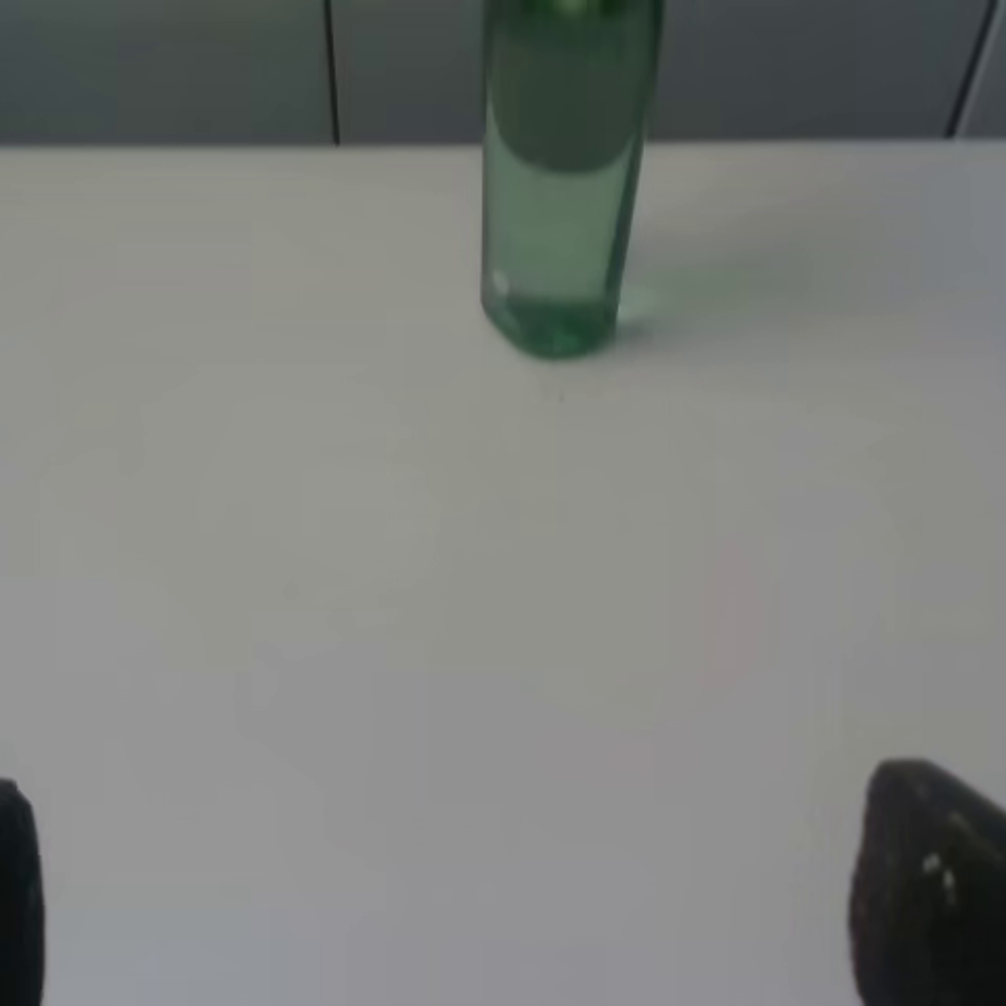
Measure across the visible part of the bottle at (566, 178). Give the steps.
Physical span ≈ 6.1 cm
Opposite edges: (485, 178), (636, 179)
Span in the image = √((636 - 485)² + (179 - 178)²) = 151 px
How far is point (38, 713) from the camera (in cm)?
46.1
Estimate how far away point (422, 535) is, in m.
0.516
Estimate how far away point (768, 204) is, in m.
0.659
